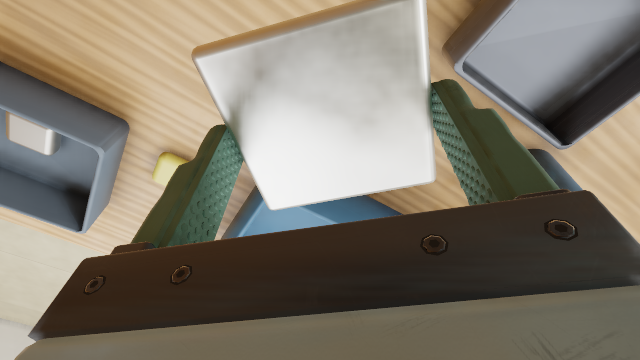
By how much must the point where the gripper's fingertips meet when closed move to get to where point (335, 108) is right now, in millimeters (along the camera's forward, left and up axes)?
(-13, -2, 4)

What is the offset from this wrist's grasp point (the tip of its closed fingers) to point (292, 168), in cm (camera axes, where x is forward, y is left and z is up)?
(0.8, 1.8, -2.1)

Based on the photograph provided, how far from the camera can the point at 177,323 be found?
59 mm

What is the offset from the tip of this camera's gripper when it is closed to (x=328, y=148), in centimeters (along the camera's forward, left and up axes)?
(-0.1, 0.0, -1.2)

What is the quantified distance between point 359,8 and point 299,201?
9.5 centimetres

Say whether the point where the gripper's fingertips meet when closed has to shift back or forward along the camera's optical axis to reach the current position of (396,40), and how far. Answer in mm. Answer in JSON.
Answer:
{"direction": "back", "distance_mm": 32}

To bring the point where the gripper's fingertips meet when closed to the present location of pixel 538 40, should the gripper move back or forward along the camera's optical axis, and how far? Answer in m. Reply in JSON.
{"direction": "forward", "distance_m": 0.155}

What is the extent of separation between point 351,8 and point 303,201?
9.4cm

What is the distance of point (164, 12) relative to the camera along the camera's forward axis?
1.006 ft

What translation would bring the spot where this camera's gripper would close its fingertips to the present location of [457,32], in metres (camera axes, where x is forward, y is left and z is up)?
(0.148, -0.121, 0.108)

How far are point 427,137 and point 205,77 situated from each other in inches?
3.82

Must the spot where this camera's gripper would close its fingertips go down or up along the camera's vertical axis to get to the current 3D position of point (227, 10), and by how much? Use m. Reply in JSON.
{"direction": "up", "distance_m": 0.131}

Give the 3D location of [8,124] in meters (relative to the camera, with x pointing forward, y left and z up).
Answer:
(0.357, 0.341, 0.061)

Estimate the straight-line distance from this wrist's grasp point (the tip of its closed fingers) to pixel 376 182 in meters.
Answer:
0.04

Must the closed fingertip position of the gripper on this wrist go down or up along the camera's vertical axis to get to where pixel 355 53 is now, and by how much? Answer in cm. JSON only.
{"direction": "up", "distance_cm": 2.1}

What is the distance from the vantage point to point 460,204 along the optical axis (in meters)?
0.45

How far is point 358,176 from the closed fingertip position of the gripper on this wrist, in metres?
0.03

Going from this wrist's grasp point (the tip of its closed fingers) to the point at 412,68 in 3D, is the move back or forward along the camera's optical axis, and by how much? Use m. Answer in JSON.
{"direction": "back", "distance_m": 0.025}

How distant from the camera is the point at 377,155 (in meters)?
0.15

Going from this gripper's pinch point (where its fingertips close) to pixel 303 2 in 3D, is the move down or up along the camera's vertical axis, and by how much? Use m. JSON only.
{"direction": "up", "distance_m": 0.135}
